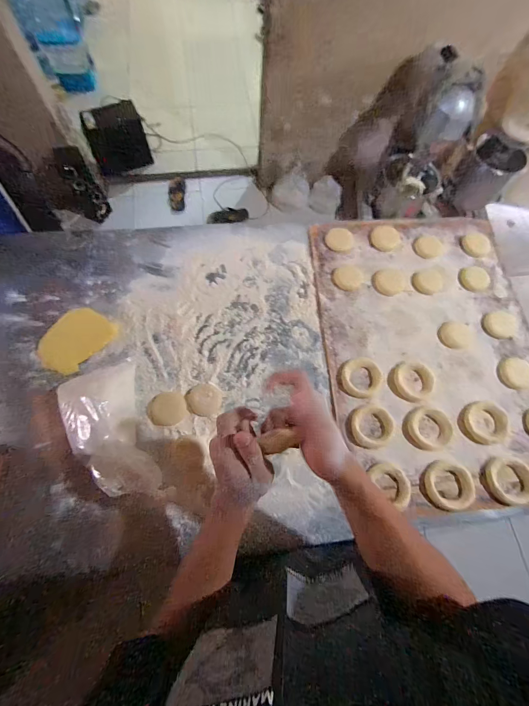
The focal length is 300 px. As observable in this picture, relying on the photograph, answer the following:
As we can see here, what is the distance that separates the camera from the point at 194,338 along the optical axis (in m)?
0.59

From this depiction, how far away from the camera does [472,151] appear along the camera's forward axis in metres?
1.45

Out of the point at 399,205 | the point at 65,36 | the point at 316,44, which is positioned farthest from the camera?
the point at 65,36

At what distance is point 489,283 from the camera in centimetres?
65.6

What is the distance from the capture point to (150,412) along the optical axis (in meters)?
0.53

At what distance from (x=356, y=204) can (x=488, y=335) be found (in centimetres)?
135.7

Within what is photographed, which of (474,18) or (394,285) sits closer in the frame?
(394,285)

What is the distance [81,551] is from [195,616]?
0.747 ft

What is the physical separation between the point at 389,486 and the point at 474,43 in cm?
204.0

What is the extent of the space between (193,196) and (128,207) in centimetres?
37.6

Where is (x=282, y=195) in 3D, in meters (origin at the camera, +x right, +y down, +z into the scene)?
(0.101, -0.903, 1.740)

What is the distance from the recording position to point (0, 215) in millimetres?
680

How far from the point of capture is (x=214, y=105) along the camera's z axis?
2050mm

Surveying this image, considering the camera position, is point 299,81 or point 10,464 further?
point 299,81

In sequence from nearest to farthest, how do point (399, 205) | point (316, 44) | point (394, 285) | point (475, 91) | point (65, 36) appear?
point (394, 285), point (475, 91), point (316, 44), point (399, 205), point (65, 36)

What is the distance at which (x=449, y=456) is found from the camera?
0.53 meters

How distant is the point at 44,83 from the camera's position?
49.98 inches

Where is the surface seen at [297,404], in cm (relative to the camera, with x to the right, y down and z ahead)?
(3.4, 5.4, 31.4)

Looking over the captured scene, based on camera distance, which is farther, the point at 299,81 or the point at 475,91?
the point at 299,81

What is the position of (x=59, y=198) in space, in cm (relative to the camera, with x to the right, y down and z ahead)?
(-91.2, -68.7, 135.3)

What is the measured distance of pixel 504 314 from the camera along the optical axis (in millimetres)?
624

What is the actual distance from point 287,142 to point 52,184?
111.9cm

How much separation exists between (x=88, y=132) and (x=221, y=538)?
1.96 meters
